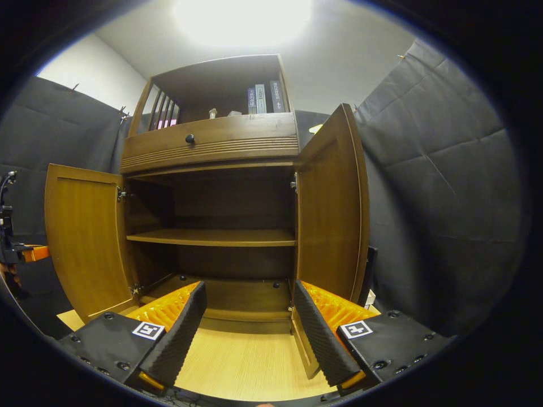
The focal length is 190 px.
From where this photo was taken, how far away is the spot at pixel (294, 82)?
1316 mm.

Would you say the spot at pixel (265, 264) lies more than 300 mm from where the camera is?
Yes.

Which is nearest the camera out of the spot at pixel (358, 223) and the spot at pixel (327, 223)?
The spot at pixel (358, 223).

What is the true 3D distance from the spot at pixel (327, 223) to the spot at pixel (131, 112)?
1675 mm.

Could you estimate how far the spot at pixel (340, 262) is from the camera?
202 mm.

